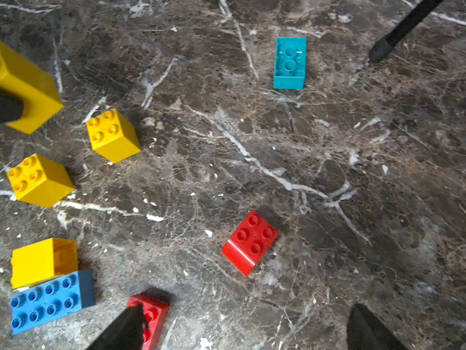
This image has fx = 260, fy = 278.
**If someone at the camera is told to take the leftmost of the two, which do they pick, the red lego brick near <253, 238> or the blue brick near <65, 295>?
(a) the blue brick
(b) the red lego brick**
a

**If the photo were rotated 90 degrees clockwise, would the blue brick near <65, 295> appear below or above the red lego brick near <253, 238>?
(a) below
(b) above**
b

